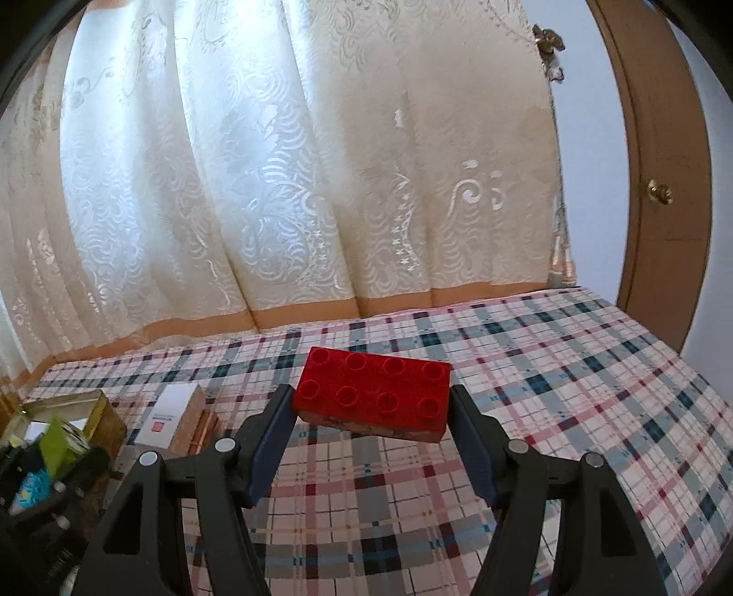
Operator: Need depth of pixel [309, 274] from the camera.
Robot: 34.7 cm
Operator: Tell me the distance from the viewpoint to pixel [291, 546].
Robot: 12.8 cm
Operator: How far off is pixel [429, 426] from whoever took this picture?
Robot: 9.7 cm
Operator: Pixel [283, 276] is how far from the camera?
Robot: 34.6 cm
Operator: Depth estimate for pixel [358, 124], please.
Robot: 26.4 cm
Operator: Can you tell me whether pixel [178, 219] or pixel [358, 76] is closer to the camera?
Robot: pixel [358, 76]
